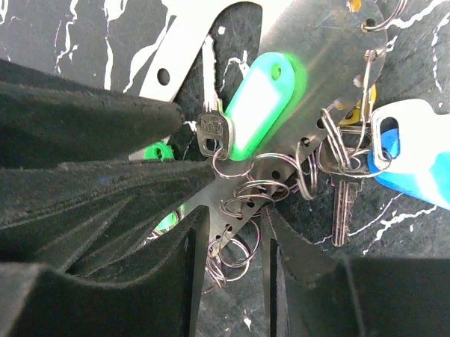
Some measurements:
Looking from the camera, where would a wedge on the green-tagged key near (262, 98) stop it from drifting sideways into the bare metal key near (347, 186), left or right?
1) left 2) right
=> 2)
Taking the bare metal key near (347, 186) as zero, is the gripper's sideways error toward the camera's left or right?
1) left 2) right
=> 1)
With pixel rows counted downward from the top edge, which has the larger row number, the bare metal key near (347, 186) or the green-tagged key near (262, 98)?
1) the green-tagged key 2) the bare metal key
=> 2)
